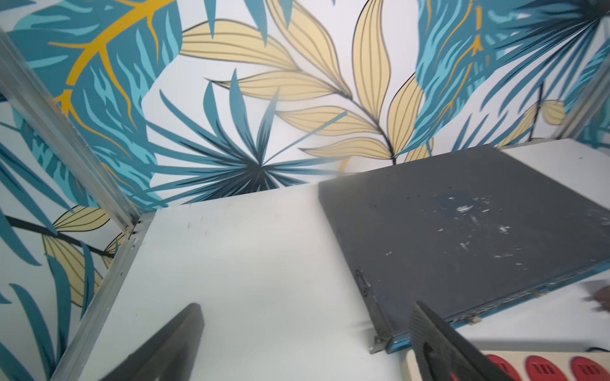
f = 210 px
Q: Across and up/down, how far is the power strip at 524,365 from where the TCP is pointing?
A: Shift it 23.8 centimeters right and 17.5 centimeters down.
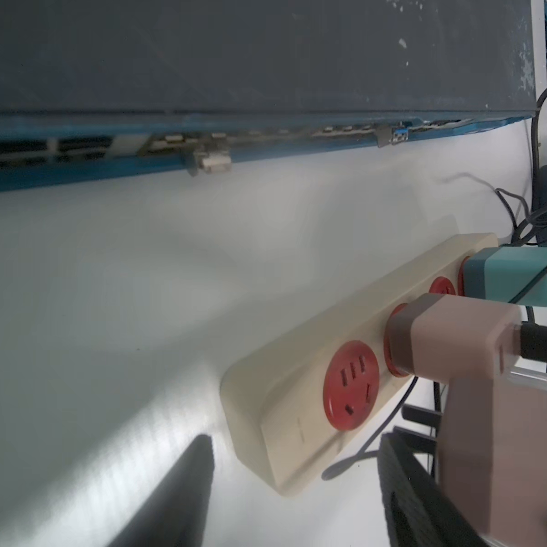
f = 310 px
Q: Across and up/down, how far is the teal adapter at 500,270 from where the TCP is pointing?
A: Shift it 12.3 centimeters right and 0.6 centimeters up.
